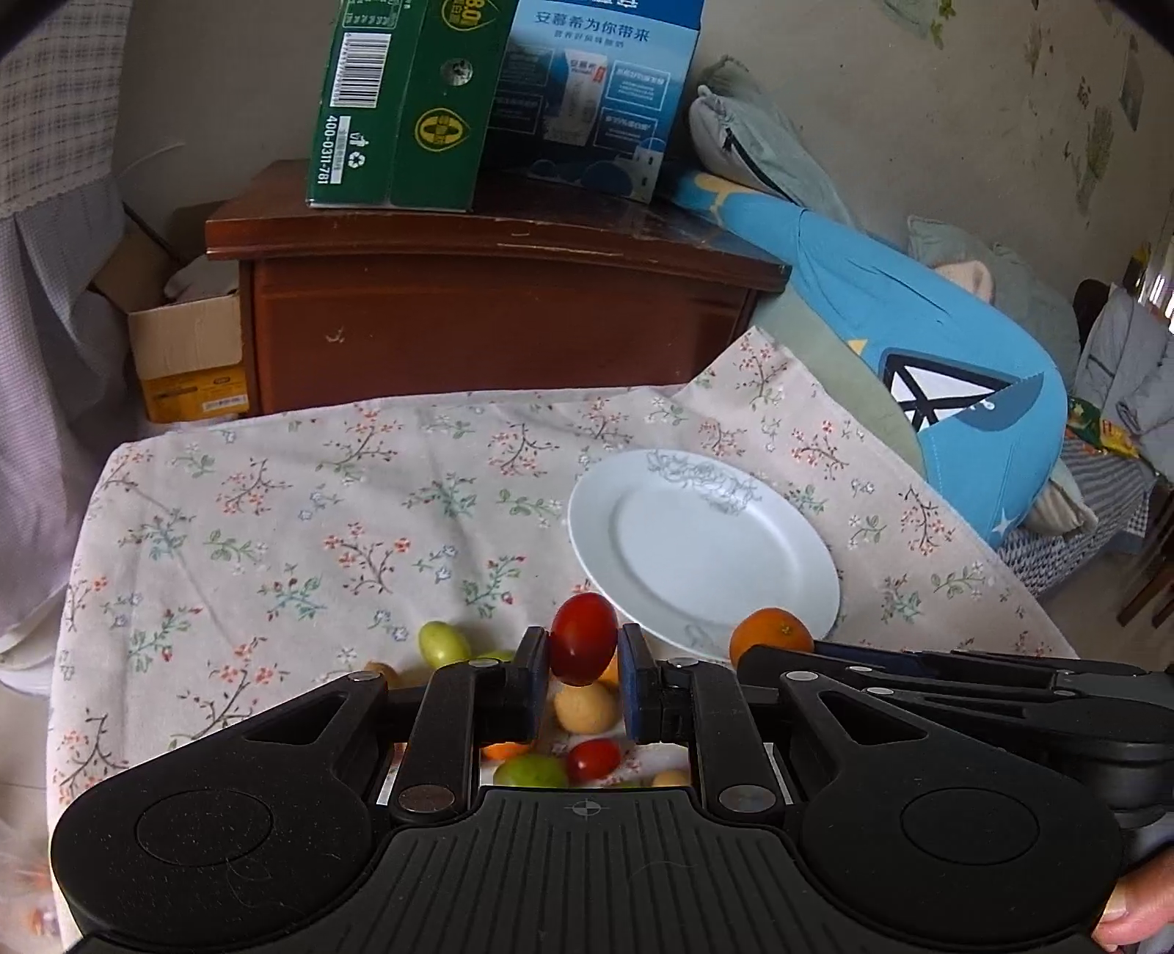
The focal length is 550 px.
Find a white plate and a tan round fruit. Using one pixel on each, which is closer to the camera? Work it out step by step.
White plate: at (690, 544), depth ~ 38.2 cm
Tan round fruit: at (588, 710), depth ~ 24.6 cm
Depths: 24.6 < 38.2
Closer to the camera: tan round fruit
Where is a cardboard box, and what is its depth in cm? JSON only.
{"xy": [405, 107], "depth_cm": 26.2}
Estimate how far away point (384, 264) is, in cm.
33.8
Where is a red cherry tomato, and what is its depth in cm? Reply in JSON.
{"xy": [593, 759], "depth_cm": 23.5}
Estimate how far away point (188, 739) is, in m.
0.193
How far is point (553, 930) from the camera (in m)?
0.040
